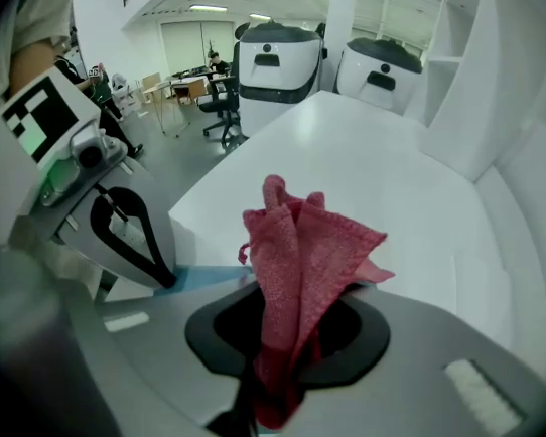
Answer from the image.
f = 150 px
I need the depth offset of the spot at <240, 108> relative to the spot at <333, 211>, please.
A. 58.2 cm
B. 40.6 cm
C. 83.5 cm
C. 83.5 cm
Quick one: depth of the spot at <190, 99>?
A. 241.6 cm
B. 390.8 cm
A. 241.6 cm
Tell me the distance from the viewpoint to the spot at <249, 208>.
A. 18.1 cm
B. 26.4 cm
A. 18.1 cm
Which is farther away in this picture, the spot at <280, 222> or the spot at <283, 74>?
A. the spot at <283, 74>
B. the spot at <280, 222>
A. the spot at <283, 74>
